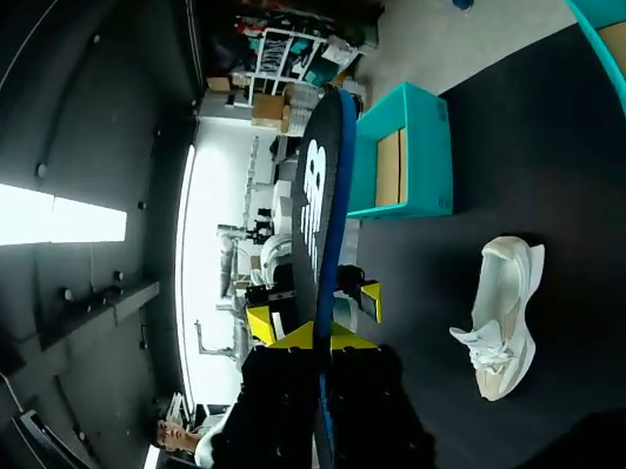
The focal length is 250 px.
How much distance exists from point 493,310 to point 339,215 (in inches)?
14.57

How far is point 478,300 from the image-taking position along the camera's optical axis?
30.7 cm

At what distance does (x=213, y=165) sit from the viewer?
446.8 cm

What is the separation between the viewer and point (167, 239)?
13.967 ft

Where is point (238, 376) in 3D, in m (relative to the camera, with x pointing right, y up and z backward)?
(-1.642, -3.071, -4.544)

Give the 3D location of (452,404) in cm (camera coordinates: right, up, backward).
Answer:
(30.6, -38.6, -39.0)

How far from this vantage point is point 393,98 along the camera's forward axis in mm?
531

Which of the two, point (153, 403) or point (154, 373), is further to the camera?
point (154, 373)

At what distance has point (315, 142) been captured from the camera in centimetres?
11.0

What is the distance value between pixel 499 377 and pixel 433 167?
432 mm

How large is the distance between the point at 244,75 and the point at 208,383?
20.224 ft

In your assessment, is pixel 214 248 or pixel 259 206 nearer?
pixel 259 206

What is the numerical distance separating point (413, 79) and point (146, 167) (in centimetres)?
464.5

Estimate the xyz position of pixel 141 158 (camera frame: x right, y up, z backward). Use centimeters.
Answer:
(-317.5, 139.0, -361.0)

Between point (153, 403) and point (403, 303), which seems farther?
point (153, 403)

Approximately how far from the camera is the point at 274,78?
3464 millimetres

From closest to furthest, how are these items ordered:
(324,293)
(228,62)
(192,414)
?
1. (324,293)
2. (228,62)
3. (192,414)

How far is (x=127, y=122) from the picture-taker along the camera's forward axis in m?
2.787

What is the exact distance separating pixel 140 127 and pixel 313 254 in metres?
4.756

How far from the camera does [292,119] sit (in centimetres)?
256.9

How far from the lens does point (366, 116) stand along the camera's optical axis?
2.159 ft

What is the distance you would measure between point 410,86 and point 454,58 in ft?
4.813

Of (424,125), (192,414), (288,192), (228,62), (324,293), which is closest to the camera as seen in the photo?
(324,293)
